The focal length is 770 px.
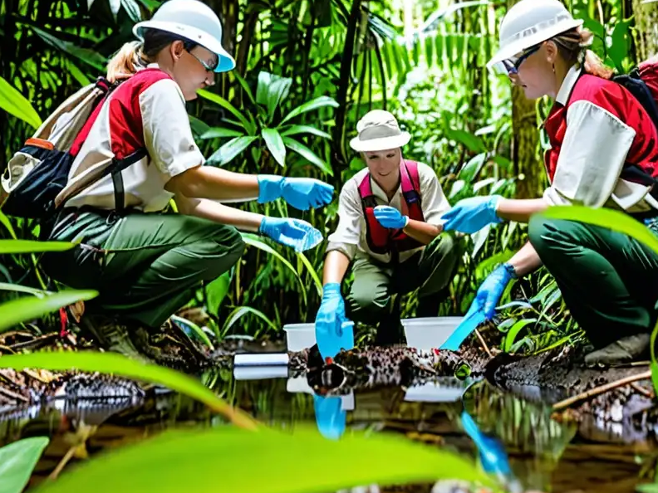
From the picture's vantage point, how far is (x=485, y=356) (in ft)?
6.89

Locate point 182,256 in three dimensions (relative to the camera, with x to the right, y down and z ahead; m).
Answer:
(-0.37, 0.02, 1.95)

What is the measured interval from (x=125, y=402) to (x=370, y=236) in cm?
122

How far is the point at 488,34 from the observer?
4175 millimetres

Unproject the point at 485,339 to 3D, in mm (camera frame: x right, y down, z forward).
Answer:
(494, 295, 2420)

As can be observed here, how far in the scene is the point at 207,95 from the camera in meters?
2.61

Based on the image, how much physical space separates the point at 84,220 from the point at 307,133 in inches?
53.7

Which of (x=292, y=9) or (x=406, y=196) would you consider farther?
(x=292, y=9)

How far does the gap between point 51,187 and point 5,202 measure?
13 centimetres

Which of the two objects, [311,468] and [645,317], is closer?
[311,468]

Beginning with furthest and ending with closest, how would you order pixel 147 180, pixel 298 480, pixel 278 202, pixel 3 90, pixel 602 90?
pixel 278 202 → pixel 147 180 → pixel 602 90 → pixel 3 90 → pixel 298 480

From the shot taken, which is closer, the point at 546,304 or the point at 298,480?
the point at 298,480

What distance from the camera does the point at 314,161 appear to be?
282cm

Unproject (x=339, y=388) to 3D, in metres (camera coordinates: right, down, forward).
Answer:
(0.02, 0.29, 1.60)

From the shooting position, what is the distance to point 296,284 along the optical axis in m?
3.07

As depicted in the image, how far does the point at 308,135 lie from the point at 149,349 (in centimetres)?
154

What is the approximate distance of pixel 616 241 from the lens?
1536 mm

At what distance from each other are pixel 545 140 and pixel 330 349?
37.5 inches

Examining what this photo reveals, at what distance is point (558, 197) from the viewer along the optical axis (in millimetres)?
1568

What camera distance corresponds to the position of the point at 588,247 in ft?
5.09

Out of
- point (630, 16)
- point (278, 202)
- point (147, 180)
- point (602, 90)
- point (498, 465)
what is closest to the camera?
point (498, 465)

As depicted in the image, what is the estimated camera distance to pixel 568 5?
342cm

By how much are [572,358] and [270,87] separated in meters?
1.79
